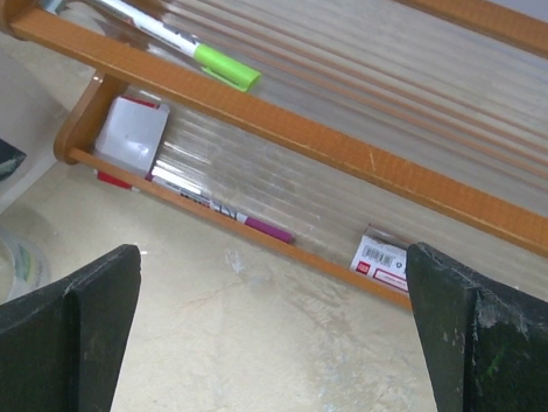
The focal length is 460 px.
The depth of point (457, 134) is 17.2 in.
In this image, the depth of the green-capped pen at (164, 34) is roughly 11.0 in.
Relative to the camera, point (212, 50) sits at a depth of 10.9 in.
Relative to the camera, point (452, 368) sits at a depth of 4.4 in.
